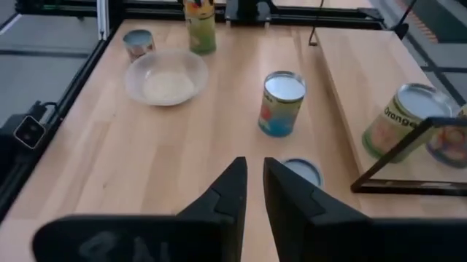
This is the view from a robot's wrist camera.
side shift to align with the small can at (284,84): 7.5 cm right
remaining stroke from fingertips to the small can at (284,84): 28.2 cm
